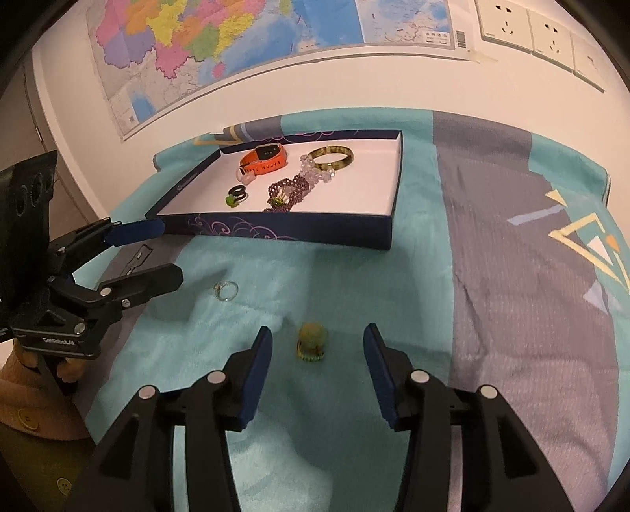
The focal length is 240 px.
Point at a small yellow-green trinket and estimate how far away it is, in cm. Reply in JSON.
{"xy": [311, 338], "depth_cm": 13.4}
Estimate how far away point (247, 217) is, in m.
0.193
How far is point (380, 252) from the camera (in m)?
0.174
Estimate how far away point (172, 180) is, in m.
0.409
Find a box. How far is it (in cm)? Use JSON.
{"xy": [357, 221], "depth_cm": 16.1}
